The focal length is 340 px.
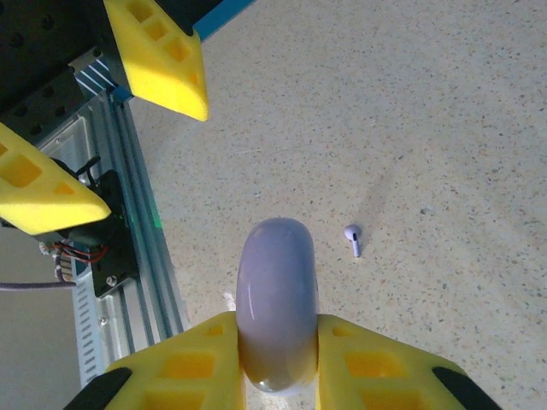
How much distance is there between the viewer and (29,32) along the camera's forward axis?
0.145 m

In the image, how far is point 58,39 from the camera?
0.158 meters

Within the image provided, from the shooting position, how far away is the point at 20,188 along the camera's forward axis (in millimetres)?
119

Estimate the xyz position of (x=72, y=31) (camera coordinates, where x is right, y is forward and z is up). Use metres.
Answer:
(-0.098, 0.161, 0.086)

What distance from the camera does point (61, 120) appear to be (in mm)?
186

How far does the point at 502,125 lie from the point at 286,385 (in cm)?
34.6

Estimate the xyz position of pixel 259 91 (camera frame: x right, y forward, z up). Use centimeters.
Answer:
(-2.2, 47.3, 16.5)

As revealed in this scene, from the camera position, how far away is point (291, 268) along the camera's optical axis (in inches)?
3.21

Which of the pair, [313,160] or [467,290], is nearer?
[467,290]

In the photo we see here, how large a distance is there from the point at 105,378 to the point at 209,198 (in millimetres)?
385

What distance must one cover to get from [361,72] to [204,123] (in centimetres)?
23.1

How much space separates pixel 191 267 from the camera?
1.349 ft

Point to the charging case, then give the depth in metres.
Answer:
[276,289], 0.079 metres

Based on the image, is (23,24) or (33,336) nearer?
(23,24)

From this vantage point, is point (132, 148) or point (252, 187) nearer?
point (252, 187)

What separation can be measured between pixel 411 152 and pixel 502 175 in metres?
0.084

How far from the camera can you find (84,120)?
0.645 meters

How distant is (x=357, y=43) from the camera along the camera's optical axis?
0.431m
